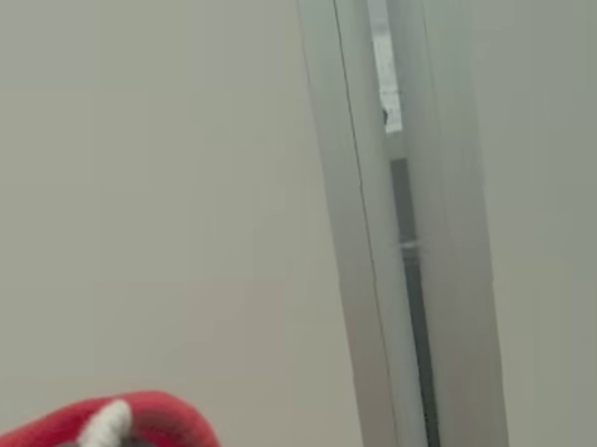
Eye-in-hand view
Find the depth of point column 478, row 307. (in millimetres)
426 mm
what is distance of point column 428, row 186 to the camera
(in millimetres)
431 mm
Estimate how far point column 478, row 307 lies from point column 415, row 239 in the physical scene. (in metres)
0.048 m
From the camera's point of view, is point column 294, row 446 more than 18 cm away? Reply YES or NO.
YES
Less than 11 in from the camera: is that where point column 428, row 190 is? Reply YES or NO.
NO
